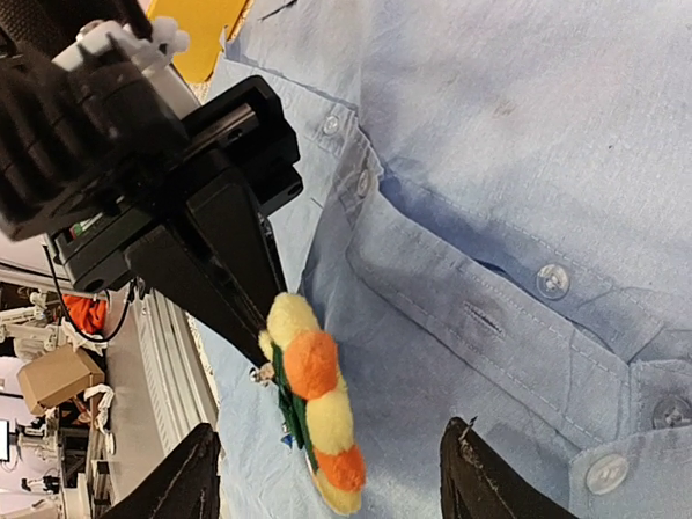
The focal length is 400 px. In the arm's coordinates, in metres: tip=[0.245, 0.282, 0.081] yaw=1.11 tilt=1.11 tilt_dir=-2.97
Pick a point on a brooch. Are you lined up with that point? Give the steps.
Brooch: pixel (319, 409)
Spot straight below the gripper: (328, 441)
Gap right in the image ~ 0.012 m (measured parallel to the ground, though from here the point appears left of the landing spot)
Gap up in the image ~ 0.009 m
Image right, in the arm's axes = (cos(yaw), sin(yaw)) = (cos(1.11), sin(1.11)) = (0.445, 0.896)
Image up, in the arm's axes = (-sin(yaw), cos(yaw)) = (-0.896, 0.445)
Move = gap right * image right + gap up * image up = 0.012 * (0.445, 0.896) + 0.009 * (-0.896, 0.445) = (-0.003, 0.015) m
Goal = tip + move = (0.245, 0.282) + (-0.003, 0.015) = (0.242, 0.297) m
Distance to move = sqrt((-0.003)**2 + 0.015**2) = 0.015 m
Lined up (within 0.02 m)? 0.015 < 0.02, so yes
